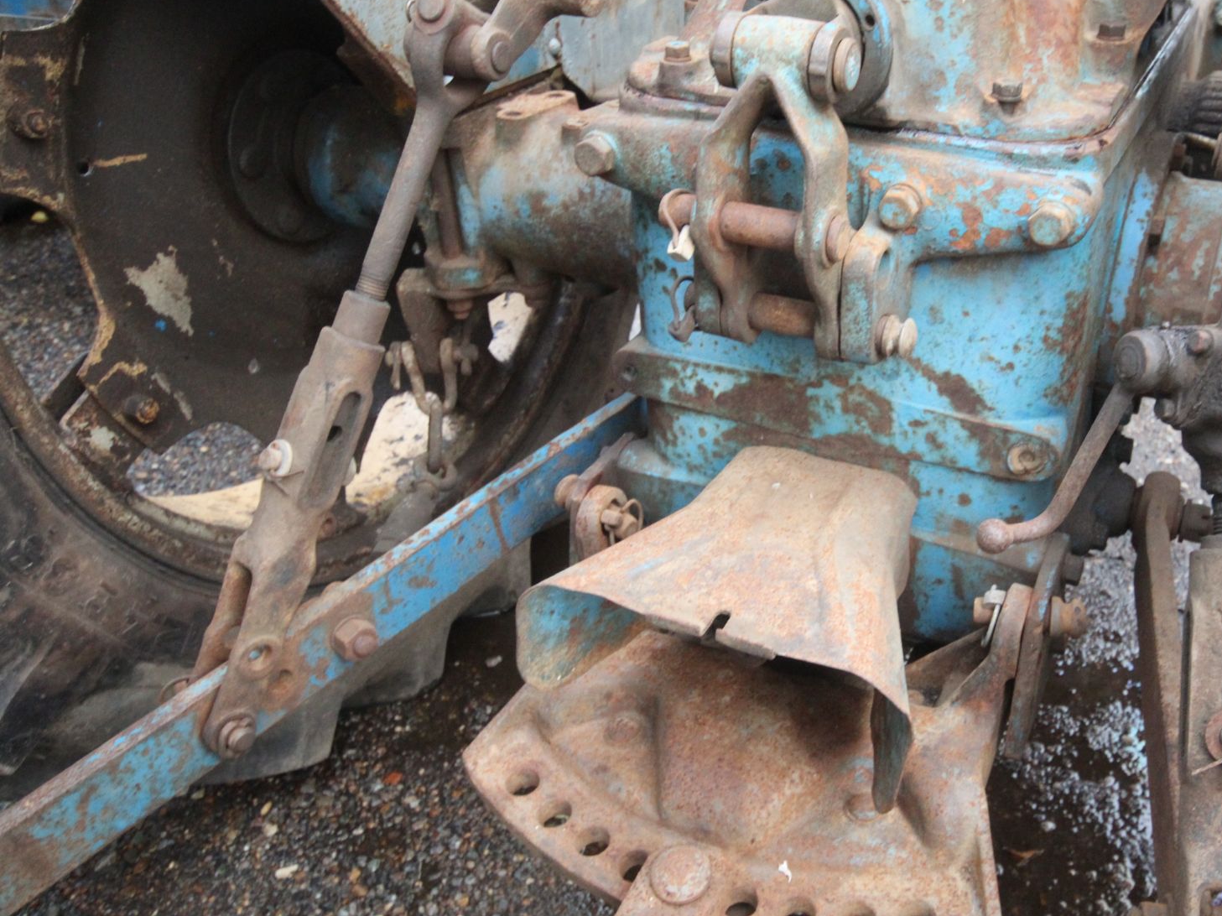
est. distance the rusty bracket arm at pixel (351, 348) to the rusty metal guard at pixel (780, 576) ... 34.3cm.
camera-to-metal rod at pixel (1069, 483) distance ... 106.2cm.
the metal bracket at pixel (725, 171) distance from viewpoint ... 100.6cm.
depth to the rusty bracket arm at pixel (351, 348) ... 110.6cm.
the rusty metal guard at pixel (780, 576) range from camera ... 98.1cm.
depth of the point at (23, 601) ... 120.9cm.
